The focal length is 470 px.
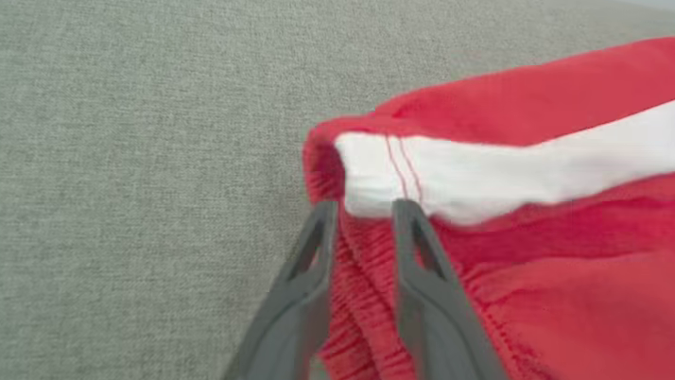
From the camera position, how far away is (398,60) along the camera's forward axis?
20.4 centimetres

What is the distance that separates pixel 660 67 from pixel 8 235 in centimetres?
21.5

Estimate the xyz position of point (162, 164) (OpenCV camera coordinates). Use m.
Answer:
(-0.058, -0.008, 0.154)

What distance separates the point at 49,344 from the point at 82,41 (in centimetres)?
11.1

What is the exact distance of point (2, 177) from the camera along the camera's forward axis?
0.142 m

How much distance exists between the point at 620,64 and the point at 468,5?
120mm

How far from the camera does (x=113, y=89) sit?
165 mm

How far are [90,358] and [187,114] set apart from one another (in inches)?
3.27

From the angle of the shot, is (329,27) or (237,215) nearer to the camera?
(237,215)

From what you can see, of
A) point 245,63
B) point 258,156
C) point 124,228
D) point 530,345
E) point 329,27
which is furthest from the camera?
point 329,27

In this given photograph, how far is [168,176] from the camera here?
153 mm

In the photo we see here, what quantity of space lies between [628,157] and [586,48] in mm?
143

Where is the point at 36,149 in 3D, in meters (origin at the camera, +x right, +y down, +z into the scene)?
(-0.096, -0.013, 0.149)

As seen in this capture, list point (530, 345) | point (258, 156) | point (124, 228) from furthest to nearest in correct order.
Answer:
point (258, 156) > point (124, 228) > point (530, 345)

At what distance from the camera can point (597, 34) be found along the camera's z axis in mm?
263

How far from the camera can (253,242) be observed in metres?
0.148

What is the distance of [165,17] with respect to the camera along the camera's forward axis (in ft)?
0.619

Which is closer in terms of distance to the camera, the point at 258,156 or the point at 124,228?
the point at 124,228

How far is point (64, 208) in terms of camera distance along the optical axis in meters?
0.142

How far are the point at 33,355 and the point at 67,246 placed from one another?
0.099 ft

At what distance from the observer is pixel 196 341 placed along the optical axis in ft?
0.433

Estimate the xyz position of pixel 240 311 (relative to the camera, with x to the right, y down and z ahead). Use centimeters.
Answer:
(-2.8, 3.6, 13.8)

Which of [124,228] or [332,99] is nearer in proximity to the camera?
[124,228]
